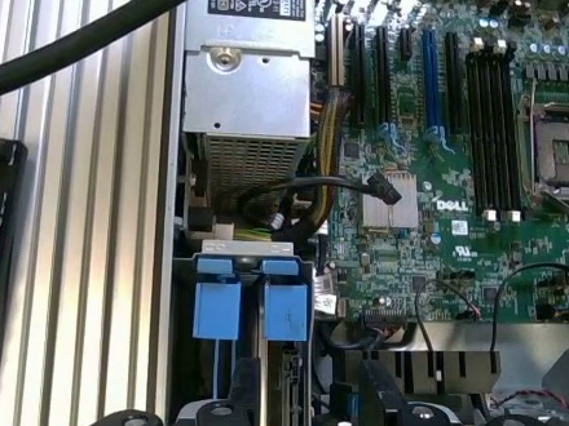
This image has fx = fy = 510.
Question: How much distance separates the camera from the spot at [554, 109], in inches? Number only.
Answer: 18

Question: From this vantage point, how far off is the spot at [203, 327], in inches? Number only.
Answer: 9

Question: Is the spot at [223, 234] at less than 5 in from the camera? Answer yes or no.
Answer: No.

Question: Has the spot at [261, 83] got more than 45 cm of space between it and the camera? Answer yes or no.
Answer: No.

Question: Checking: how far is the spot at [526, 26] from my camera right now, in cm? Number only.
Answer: 47

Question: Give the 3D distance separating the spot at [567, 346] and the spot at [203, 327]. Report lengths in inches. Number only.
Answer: 13

